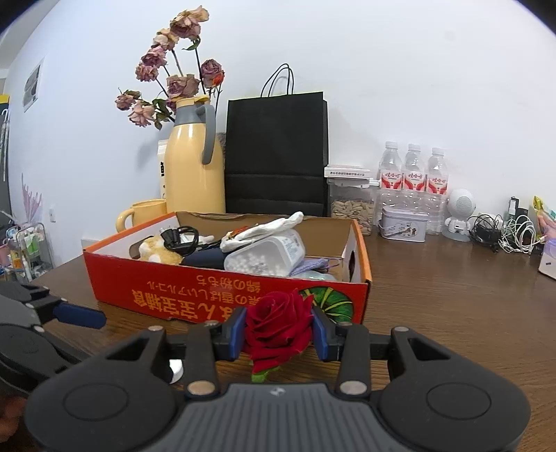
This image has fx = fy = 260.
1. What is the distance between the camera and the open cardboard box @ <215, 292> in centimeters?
22.1 cm
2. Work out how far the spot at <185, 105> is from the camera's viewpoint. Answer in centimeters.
47.5 cm
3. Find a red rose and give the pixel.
<277, 325>
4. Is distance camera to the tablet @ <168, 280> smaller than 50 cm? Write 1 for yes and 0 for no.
I can't answer that: there isn't a tablet in the photo.
